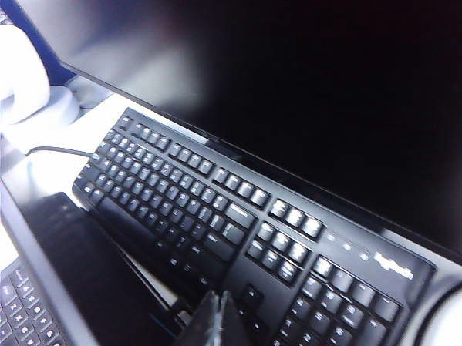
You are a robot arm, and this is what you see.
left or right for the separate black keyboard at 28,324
Should be left.
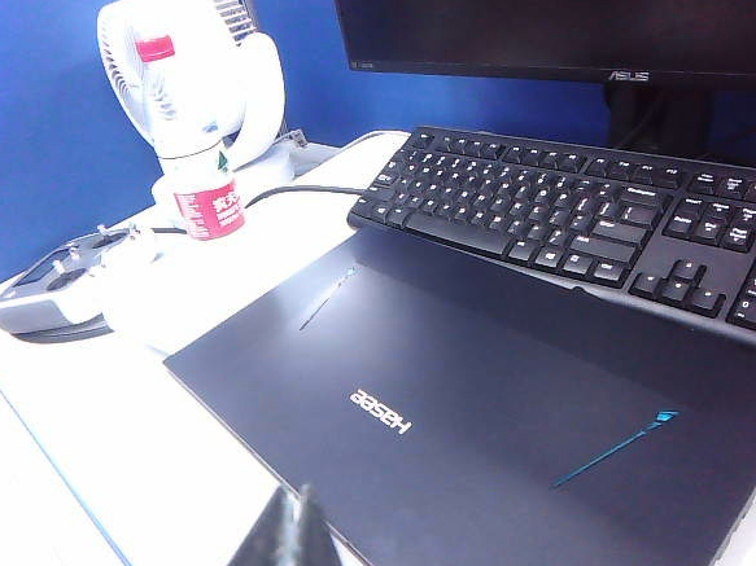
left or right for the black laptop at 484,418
Should be right.
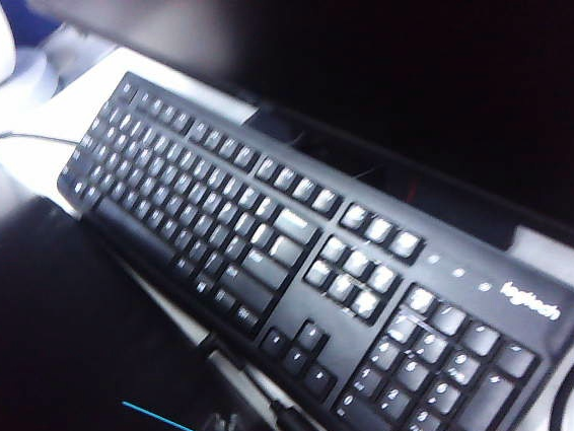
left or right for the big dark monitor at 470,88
Should be right.
